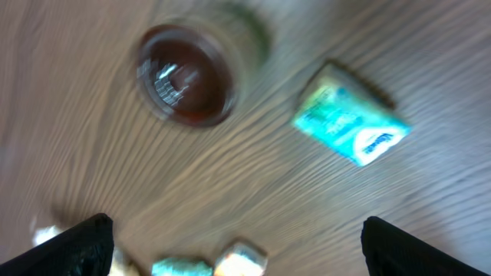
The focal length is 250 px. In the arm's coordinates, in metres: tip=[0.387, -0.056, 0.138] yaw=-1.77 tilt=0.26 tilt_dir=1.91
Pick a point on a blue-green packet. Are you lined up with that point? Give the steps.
Blue-green packet: pixel (341, 117)
Spot straight below the gripper: (282, 89)
Gap right in the image ≈ 0.047 m
Gap up in the image ≈ -0.006 m
Image right, in the arm's axes = (cos(yaw), sin(yaw)) = (cos(-1.77), sin(-1.77)) = (-0.198, -0.980)
Image up, in the arm's axes = (-sin(yaw), cos(yaw)) = (0.980, -0.198)
Move = gap right × image right + gap up × image up = 0.047 × (-0.198, -0.980) + (-0.006) × (0.980, -0.198) = (-0.015, -0.045) m
Goal = tip + move = (0.387, -0.056) + (-0.015, -0.045) = (0.372, -0.101) m
Length of the move = √((-0.015)² + (-0.045)²) = 0.047 m
Lined up (within 0.02 m)? 0.047 ≥ 0.02, so no
